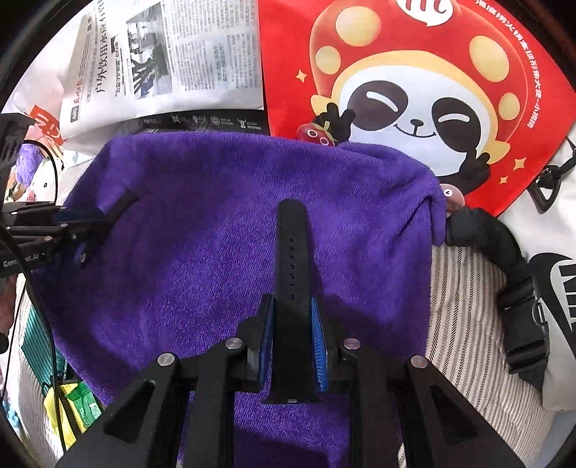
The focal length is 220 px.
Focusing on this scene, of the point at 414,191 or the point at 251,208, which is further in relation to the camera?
the point at 251,208

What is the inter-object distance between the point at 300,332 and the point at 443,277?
0.382 ft

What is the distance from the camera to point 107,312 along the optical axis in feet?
0.405

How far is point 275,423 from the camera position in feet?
0.316

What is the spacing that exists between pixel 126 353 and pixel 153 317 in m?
0.039

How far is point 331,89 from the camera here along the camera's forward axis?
4.72 inches

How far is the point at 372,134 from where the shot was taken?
0.439 feet

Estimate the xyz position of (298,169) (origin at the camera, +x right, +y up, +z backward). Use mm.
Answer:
(4, 54, -153)

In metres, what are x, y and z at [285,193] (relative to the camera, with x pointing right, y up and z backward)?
(-0.005, 0.039, -0.162)

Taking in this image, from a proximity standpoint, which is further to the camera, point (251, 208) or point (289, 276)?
point (251, 208)

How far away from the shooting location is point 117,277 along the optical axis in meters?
0.137

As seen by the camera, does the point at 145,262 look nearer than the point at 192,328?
No

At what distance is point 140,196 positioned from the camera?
0.562 feet

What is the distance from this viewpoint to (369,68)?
97 millimetres

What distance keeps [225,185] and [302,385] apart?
0.151m

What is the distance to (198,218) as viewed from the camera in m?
0.158

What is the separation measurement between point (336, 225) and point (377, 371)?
0.103 metres

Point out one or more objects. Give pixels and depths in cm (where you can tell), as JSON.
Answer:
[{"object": "red panda bag", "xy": [414, 90], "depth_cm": 9.5}, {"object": "black buckle strap", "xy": [518, 295]}, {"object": "longer black watch strap", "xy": [292, 245], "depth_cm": 13.7}, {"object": "teal cloth", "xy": [36, 342]}]
